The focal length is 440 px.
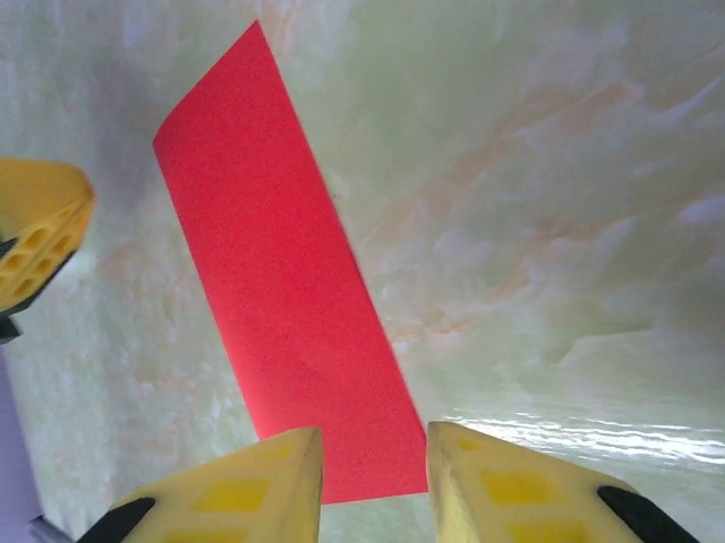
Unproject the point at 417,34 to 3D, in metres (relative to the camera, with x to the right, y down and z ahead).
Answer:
(0.016, -0.074, 0.137)

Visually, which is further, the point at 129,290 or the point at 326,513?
the point at 129,290

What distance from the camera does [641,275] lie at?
110 mm

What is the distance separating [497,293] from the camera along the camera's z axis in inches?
5.31

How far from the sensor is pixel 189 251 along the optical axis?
23.9 centimetres

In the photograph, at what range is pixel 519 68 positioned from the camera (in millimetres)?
120

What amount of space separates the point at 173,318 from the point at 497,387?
198 mm

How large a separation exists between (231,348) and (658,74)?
0.207 meters

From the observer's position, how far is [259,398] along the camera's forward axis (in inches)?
8.72

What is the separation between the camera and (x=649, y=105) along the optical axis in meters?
0.104

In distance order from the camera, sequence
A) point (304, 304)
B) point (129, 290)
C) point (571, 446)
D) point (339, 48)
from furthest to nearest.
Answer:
1. point (129, 290)
2. point (304, 304)
3. point (339, 48)
4. point (571, 446)

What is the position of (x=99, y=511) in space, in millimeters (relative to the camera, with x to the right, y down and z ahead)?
(-255, 229, 417)

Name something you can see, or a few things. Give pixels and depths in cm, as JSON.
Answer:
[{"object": "paper", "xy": [283, 304], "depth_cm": 19.7}]

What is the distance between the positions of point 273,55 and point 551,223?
0.417 ft

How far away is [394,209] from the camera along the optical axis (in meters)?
0.153

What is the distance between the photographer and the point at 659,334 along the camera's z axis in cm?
11.0

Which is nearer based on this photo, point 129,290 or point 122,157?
point 122,157

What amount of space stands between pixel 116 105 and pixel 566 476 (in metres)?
0.298
